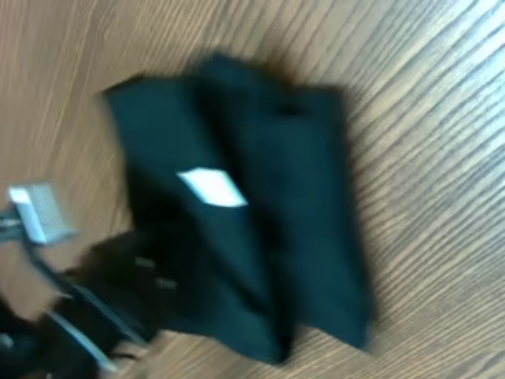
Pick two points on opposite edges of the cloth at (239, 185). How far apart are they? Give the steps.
Physical span ≈ 23.7 cm
Endpoints: (215, 56), (274, 363)
Apparent span = √((274 − 215)² + (363 − 56)²) = 313 px
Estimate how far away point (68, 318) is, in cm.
33.0
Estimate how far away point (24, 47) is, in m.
0.517
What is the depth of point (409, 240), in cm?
33.0
